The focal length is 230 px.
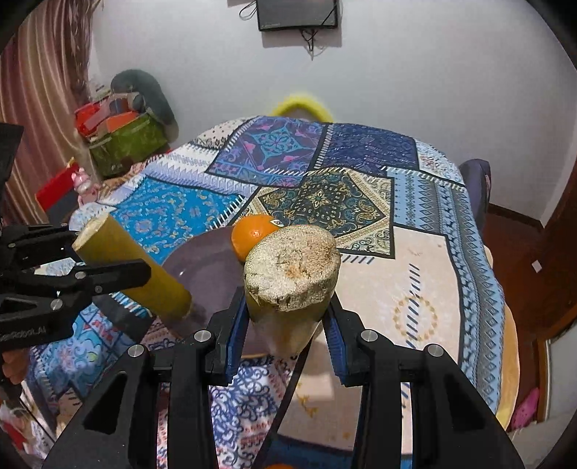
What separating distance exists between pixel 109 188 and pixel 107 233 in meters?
0.937

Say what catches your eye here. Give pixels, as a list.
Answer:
- black screen (297, 11)

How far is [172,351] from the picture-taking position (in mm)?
68

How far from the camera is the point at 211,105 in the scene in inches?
47.64

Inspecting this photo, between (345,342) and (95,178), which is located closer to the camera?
(345,342)

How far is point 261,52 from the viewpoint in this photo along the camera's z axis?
0.923 m

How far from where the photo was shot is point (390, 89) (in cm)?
90.6

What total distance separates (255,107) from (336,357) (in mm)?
1376

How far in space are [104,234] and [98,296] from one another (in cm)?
22.6

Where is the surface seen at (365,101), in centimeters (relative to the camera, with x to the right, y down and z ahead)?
(41.4, -70.6, 100.4)

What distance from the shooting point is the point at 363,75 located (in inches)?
35.48

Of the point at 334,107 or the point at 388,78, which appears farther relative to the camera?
the point at 334,107

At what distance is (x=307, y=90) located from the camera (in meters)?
1.045

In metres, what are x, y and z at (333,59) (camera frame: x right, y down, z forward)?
(0.234, -0.893, 0.882)

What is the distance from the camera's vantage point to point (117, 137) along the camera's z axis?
0.993 meters

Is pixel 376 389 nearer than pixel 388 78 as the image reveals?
Yes

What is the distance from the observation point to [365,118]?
1069 millimetres

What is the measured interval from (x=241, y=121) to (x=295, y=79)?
74.6 cm
